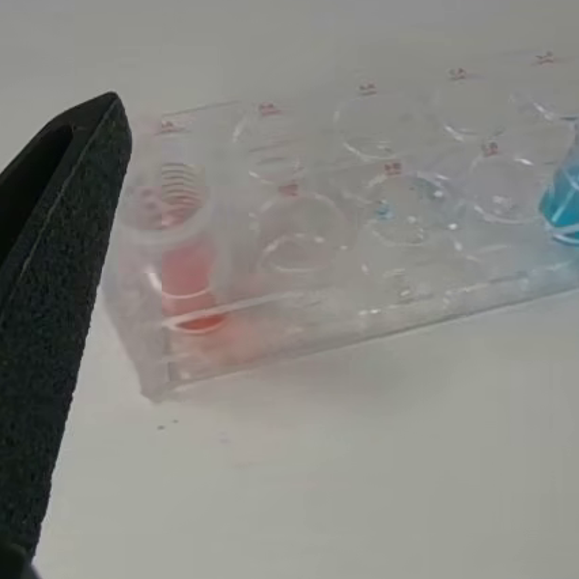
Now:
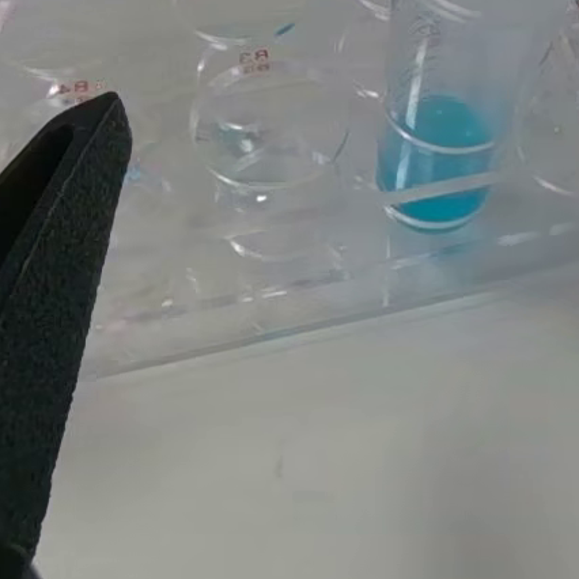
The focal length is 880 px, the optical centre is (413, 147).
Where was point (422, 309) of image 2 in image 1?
[556, 299]
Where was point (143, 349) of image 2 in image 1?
[385, 327]
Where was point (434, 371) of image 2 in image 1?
[568, 338]
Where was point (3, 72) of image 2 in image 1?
[259, 145]
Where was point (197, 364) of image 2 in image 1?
[419, 336]
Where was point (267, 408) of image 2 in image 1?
[467, 362]
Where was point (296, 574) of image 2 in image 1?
[501, 458]
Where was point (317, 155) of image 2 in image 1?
[478, 200]
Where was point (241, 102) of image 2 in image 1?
[422, 164]
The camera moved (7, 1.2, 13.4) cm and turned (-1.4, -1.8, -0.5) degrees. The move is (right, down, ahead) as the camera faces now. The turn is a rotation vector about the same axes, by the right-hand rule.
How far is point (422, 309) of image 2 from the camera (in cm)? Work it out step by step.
Same point in image 1: (556, 299)
Lens distortion: small
With the camera's turn undone = (556, 299) rotated by (1.4, 1.8, 0.5) degrees = (583, 279)
Disparity in x = 583 - 422 = 161 px
Pixels from centre = 583 - 413 = 170 px
Depth = (focal length · move right - pixels from centre · move ahead) / disparity = (880 · 7 - 170 · 13.4) / 161 = (6160 - 2278) / 161 = 3882 / 161 = 24.1 cm
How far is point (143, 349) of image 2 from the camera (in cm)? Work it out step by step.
Same point in image 1: (385, 327)
Lens distortion: small
With the camera's turn undone = (385, 327) rotated by (1.4, 1.8, 0.5) degrees = (411, 304)
Disparity in x = 411 - 143 = 268 px
Pixels from centre = 411 - 413 = -2 px
Depth = (focal length · move right - pixels from centre · move ahead) / disparity = (880 · 7 - (-2) · 13.4) / 268 = (6160 - (-26.8)) / 268 = 6186.8 / 268 = 23.1 cm
